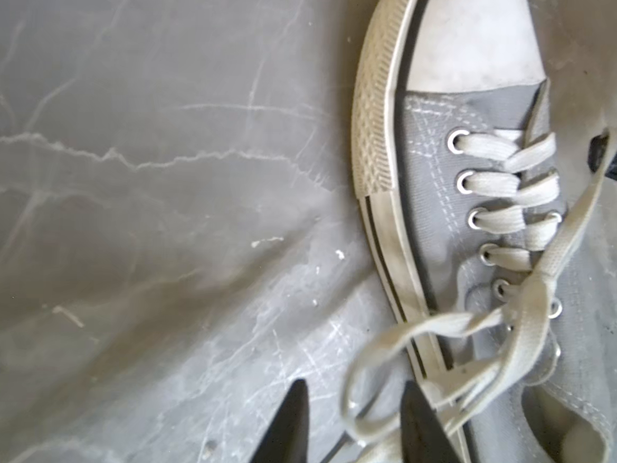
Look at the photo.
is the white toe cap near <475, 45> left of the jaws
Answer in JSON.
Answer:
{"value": false}
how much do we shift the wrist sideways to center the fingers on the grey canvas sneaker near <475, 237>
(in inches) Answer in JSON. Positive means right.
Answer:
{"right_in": 1.9}
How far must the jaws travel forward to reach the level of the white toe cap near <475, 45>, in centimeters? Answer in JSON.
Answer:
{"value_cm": 7.2}
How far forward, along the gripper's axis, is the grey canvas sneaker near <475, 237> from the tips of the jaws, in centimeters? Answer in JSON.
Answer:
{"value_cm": 5.5}
